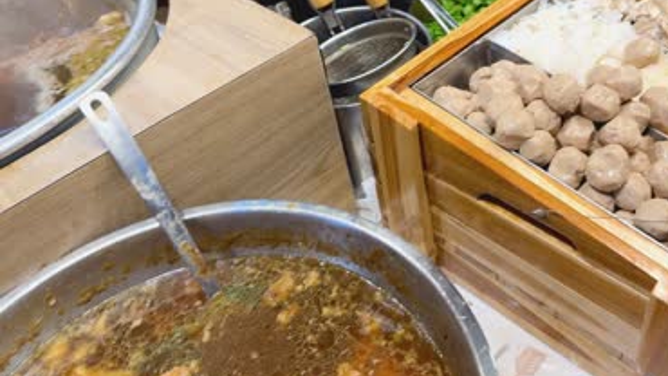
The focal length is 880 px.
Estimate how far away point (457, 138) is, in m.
0.947
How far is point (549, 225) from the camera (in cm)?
90.2
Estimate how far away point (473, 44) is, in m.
1.069
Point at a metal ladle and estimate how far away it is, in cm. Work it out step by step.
Pixel: (147, 183)
Edges: (89, 94), (215, 291)
Size in pixels = √((215 - 89)² + (291 - 94)²) = 234 px
Physical size ≈ 24.0 cm
Distance = focal length × physical size / size in pixels = 880 × 24.0 / 234 = 90.3 cm
